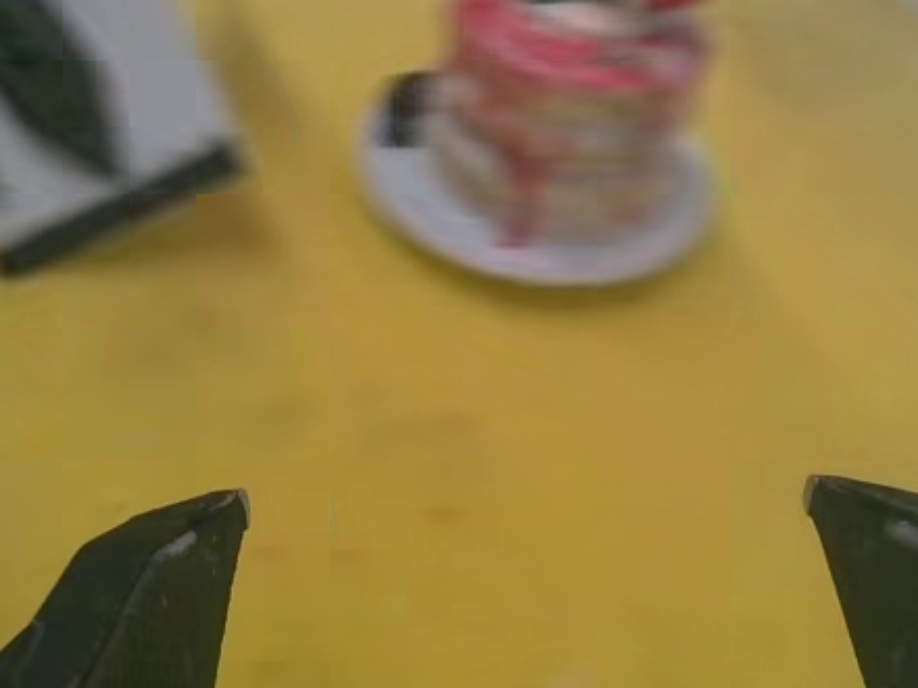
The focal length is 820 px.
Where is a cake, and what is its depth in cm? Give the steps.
Pixel: (572, 71)
Edge pixels: (448, 57), (688, 112)
Size in the image = √((688 - 448)² + (112 - 57)²) = 246 px
Real size ≈ 7.2 cm
Depth = focal length × real size / size in the image = 820 × 7.2 / 246 = 24.0 cm
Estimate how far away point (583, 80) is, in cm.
21.9
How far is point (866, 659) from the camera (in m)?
0.088
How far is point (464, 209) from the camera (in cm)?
26.0
